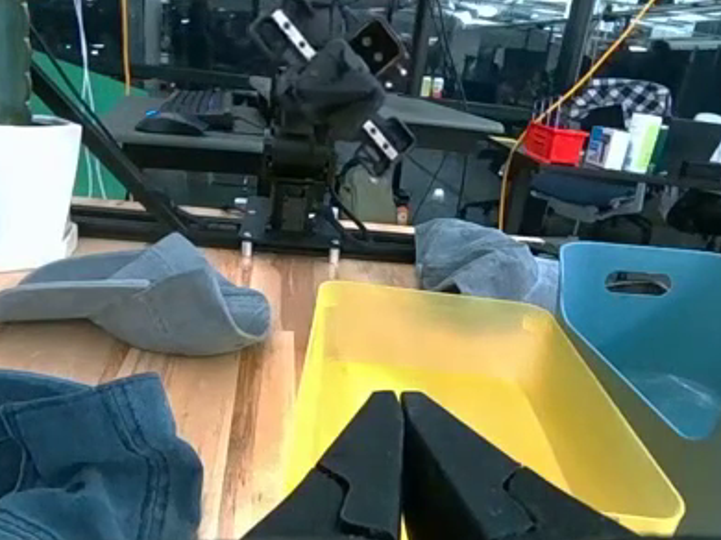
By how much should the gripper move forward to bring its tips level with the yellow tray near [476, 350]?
Measured along the approach axis, the fingertips are short of the yellow tray near [476, 350] by 35.9 centimetres.
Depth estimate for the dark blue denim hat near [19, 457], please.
The estimated depth of the dark blue denim hat near [19, 457] from the camera is 30.7 centimetres.
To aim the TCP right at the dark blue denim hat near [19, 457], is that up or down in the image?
For the fingers to point right at the dark blue denim hat near [19, 457], the wrist-cam view says move down.
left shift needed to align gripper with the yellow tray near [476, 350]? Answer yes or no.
No
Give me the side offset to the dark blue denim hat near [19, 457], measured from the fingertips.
The left-right offset of the dark blue denim hat near [19, 457] with respect to the end effector is 18.0 centimetres left.
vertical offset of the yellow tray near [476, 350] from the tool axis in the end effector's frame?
In the gripper's own frame, the vertical correction needed to align with the yellow tray near [476, 350] is 15.0 centimetres down.
